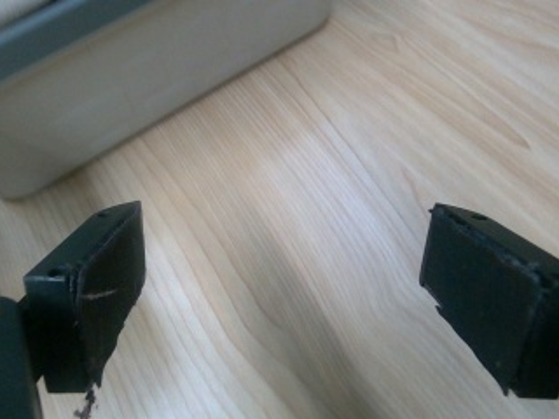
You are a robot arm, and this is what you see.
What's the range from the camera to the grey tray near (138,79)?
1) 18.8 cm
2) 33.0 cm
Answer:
1
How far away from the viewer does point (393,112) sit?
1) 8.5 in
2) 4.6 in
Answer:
1
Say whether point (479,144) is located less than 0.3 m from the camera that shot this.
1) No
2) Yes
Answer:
2
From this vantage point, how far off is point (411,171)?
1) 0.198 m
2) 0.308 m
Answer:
1
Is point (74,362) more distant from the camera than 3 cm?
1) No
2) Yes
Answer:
2
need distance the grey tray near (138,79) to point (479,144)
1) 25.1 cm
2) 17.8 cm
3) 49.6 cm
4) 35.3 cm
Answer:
2
